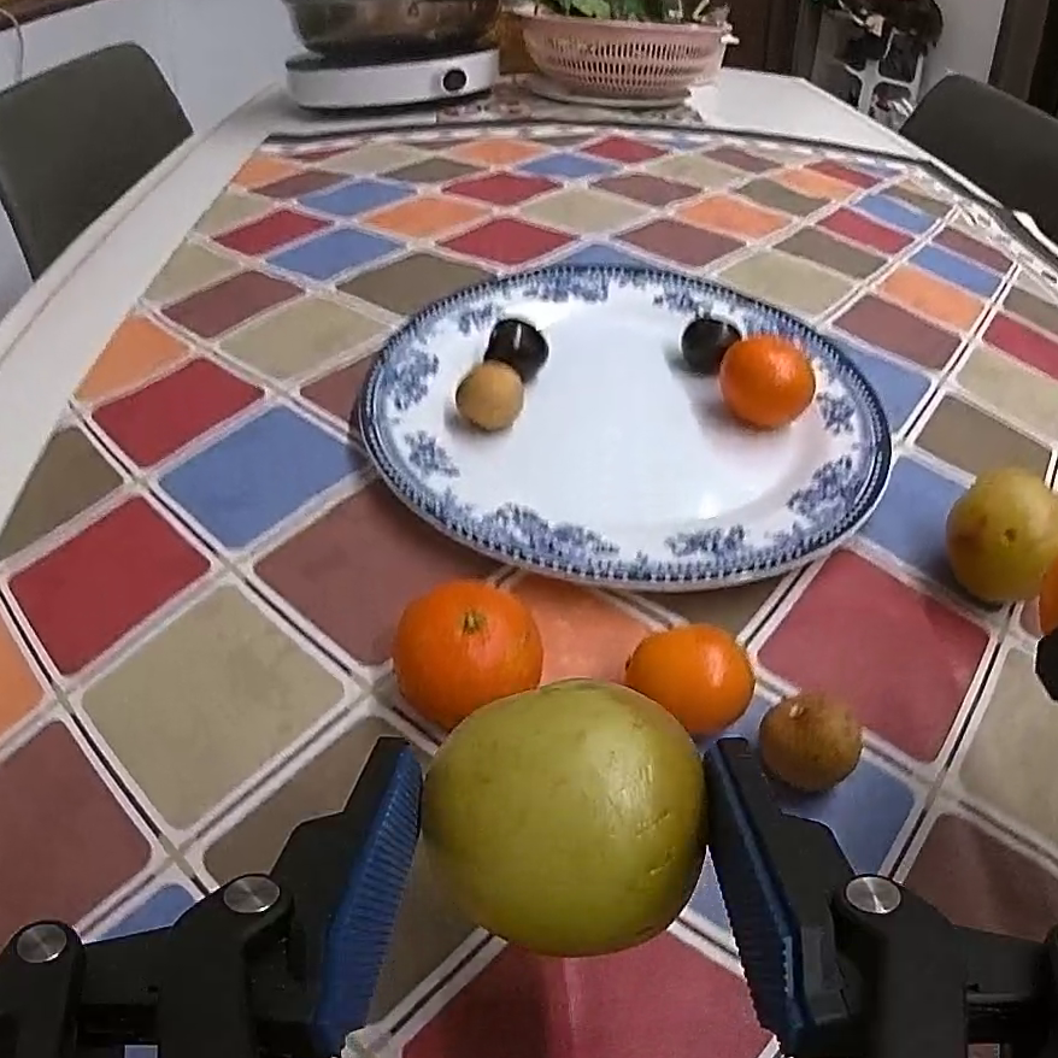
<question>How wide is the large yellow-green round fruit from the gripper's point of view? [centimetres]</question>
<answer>4.3 centimeters.</answer>
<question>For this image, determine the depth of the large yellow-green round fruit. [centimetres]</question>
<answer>9.8 centimeters.</answer>
